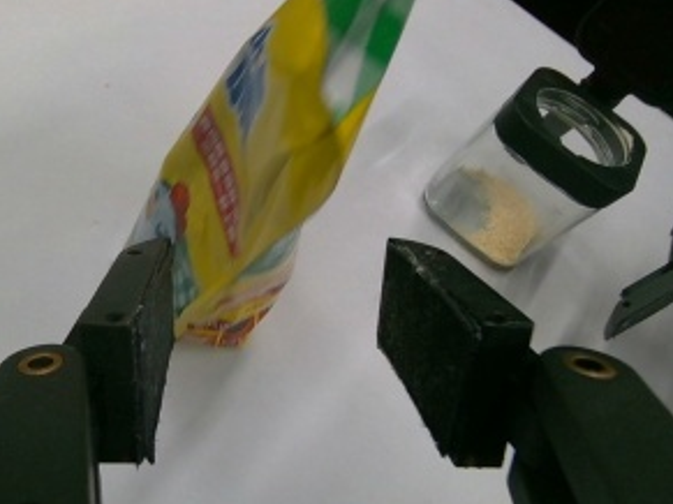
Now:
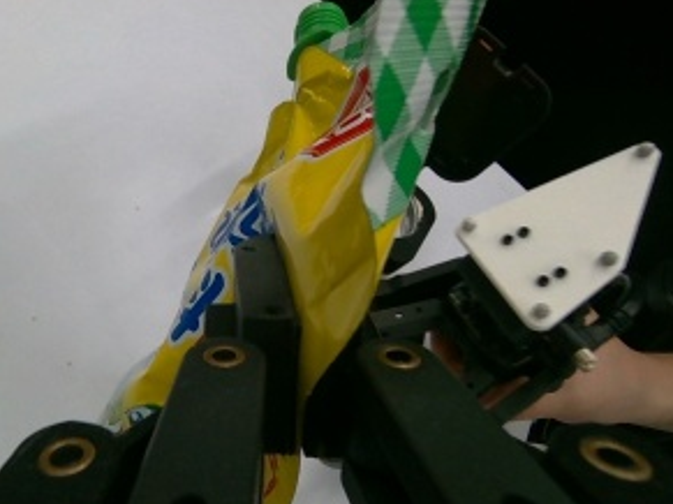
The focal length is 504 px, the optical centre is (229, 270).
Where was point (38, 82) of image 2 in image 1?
[197, 38]
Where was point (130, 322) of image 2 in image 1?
[317, 268]
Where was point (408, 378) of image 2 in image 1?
on the gripper
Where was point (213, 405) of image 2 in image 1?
on the gripper
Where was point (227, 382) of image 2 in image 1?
on the gripper
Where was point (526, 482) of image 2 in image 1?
on the gripper
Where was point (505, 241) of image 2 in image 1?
out of view
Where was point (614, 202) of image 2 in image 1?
out of view
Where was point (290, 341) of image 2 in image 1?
on the gripper
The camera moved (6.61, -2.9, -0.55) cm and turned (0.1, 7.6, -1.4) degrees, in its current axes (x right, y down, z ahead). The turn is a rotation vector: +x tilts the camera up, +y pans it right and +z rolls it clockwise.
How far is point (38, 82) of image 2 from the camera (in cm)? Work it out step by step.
Same point in image 1: (197, 38)
Lens distortion: small
Without the rotation = (197, 38) rotated by (-0.1, -7.6, 1.4) degrees = (135, 34)
Shift in x = 135 - 38 = 97 px
Pixels from centre = 135 - 229 = -94 px
Depth = (focal length * move right - pixels from centre * move ahead) / shift = (504 * 6.61 - (-94) * (-0.55)) / 97 = (3331.44 - 51.7) / 97 = 3279.74 / 97 = 33.8 cm
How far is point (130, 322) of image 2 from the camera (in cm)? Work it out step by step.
Same point in image 1: (317, 268)
Lens distortion: small
Without the rotation = (317, 268) rotated by (-0.1, -7.6, 1.4) degrees = (249, 270)
Shift in x = 249 - 130 = 119 px
Pixels from centre = 249 - 229 = 20 px
Depth = (focal length * move right - pixels from centre * move ahead) / shift = (504 * 6.61 - 20 * (-0.55)) / 119 = (3331.44 - (-11)) / 119 = 3342.44 / 119 = 28.1 cm
